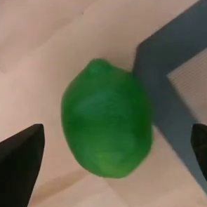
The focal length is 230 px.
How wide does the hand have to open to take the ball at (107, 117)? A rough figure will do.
The width of the ball at (107, 117) is 5 centimetres.
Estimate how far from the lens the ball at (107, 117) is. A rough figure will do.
The distance between the lens and the ball at (107, 117) is 11 centimetres.
